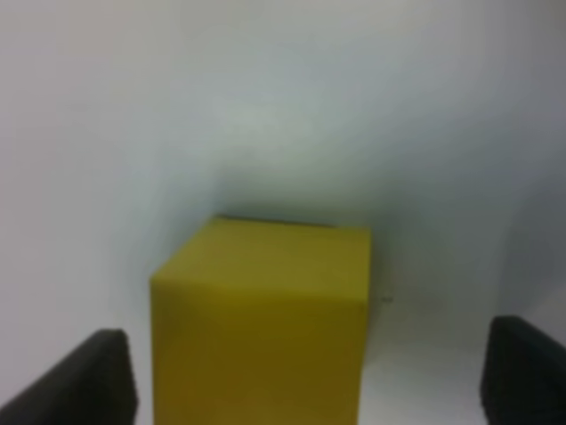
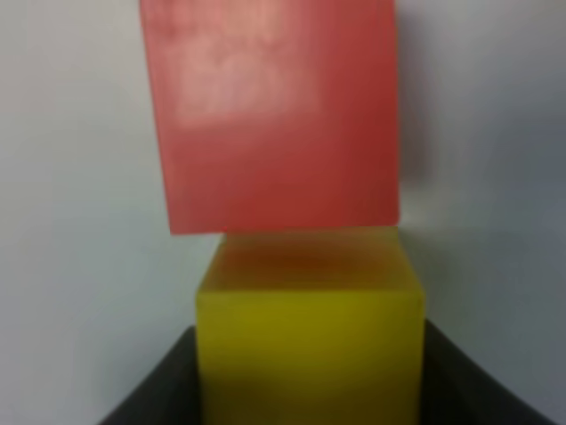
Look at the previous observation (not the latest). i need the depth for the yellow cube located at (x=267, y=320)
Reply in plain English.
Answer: Relative to the camera, the yellow cube located at (x=267, y=320) sits at a depth of 95 mm.
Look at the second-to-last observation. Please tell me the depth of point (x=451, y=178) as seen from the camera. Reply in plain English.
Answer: The distance between the camera and point (x=451, y=178) comes out to 117 mm.
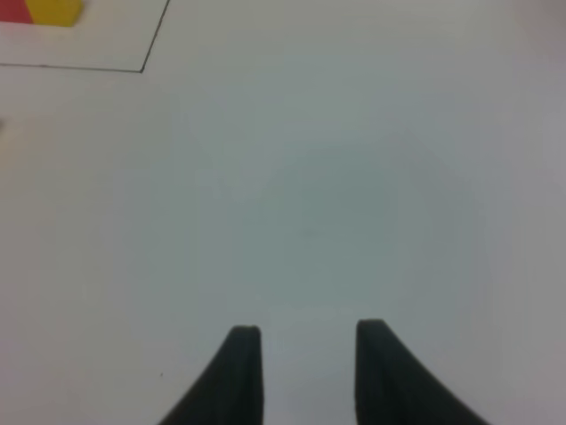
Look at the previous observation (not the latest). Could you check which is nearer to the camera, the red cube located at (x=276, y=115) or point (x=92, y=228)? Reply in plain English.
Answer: The red cube located at (x=276, y=115) and point (x=92, y=228) differ in depth, and the closer of them is the red cube located at (x=276, y=115).
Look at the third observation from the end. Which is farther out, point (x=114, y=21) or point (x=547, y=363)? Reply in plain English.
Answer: Comparing point (x=114, y=21) with point (x=547, y=363), the object at greater depth is point (x=114, y=21).
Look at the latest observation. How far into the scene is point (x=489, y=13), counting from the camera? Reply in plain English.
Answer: Point (x=489, y=13) is at a depth of 605 mm.
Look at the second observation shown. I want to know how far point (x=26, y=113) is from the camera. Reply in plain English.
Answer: The camera depth at point (x=26, y=113) is 139 mm.
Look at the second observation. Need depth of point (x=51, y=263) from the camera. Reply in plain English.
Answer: Looking through the camera, point (x=51, y=263) is about 148 mm away.
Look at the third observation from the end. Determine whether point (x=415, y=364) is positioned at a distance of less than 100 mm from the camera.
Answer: nope
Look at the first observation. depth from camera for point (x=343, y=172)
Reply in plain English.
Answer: The estimated depth of point (x=343, y=172) from the camera is 120 mm.
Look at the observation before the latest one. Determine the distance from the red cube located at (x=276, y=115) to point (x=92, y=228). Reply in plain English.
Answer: The red cube located at (x=276, y=115) and point (x=92, y=228) sit about 79 mm from each other.
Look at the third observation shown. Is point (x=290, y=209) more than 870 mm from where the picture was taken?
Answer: nope
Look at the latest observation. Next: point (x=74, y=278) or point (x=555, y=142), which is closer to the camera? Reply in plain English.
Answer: For point (x=74, y=278) versus point (x=555, y=142), closer to the camera is point (x=74, y=278).
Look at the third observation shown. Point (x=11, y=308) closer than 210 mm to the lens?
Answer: nope
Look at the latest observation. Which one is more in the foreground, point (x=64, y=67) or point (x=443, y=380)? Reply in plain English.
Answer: Of point (x=64, y=67) and point (x=443, y=380), the lower depth value goes to point (x=443, y=380).
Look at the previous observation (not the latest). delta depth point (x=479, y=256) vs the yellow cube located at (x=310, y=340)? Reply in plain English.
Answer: The extra depth of point (x=479, y=256) over the yellow cube located at (x=310, y=340) is 47 mm.
